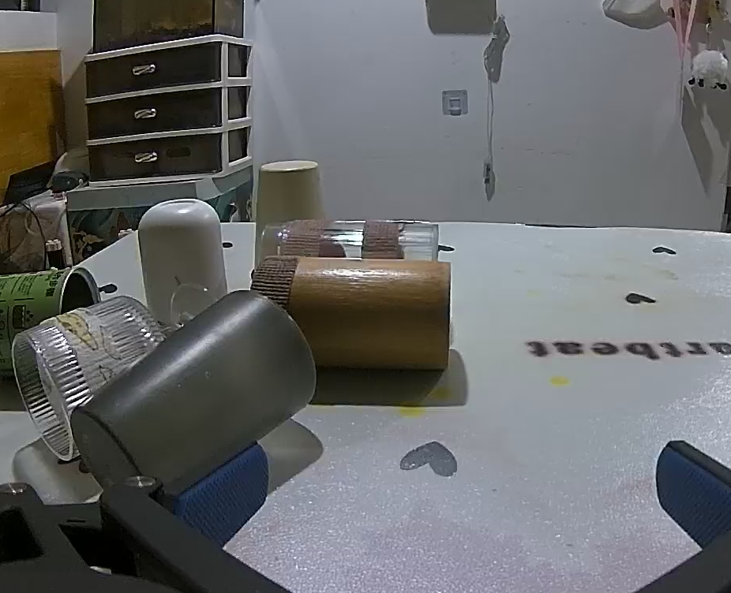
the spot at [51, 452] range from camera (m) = 0.305
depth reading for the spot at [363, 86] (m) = 1.278
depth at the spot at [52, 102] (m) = 1.347
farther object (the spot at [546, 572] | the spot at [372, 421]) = spot at [372, 421]
